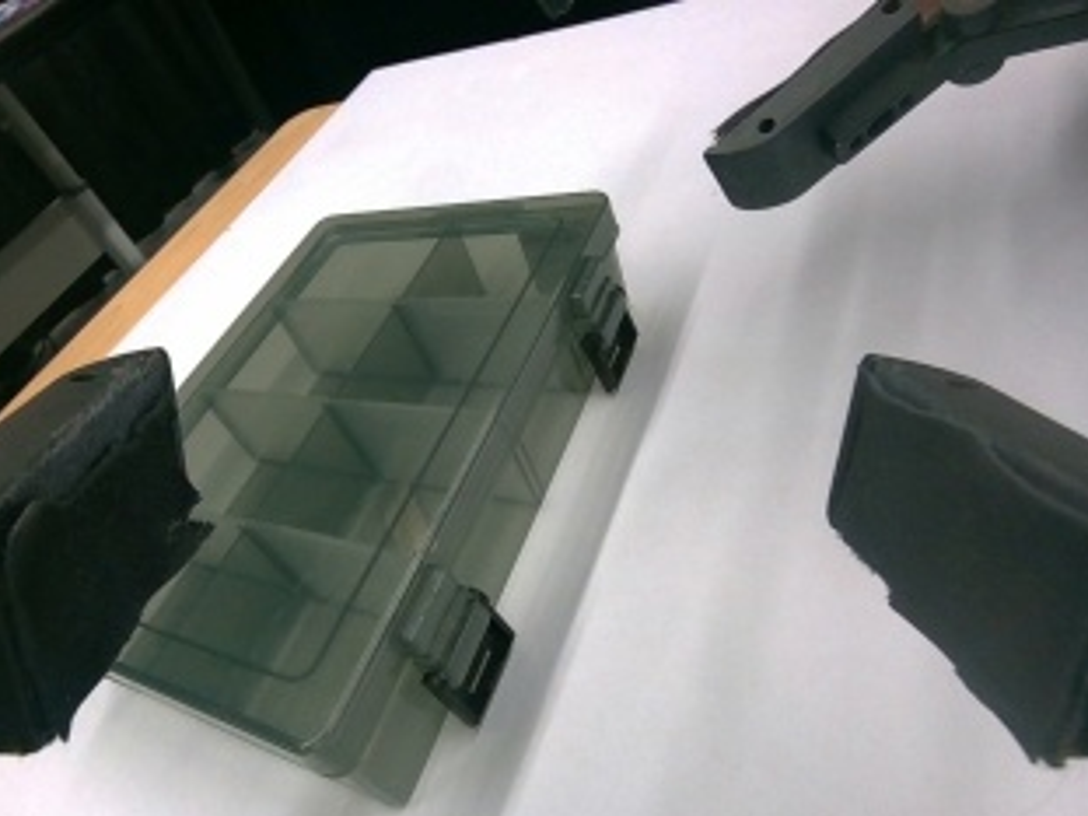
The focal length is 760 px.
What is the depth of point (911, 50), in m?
0.135
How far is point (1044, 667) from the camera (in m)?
0.068
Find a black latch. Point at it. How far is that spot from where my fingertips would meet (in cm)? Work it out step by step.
Where the fingertips would meet: at (521, 433), depth ≈ 11.2 cm
Black latch: at (456, 639), depth ≈ 18.3 cm
Ahead = object depth - fingertip depth = 18.3 - 11.2 = 7.1 cm
Right of the fingertips ≈ -0.9 cm
Down from the fingertips ≈ 5.1 cm
Straight-line distance = √(ahead² + right² + down²) = √(7.1² + (-0.9)² + 5.1²) = 8.8 cm
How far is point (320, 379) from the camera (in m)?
0.311
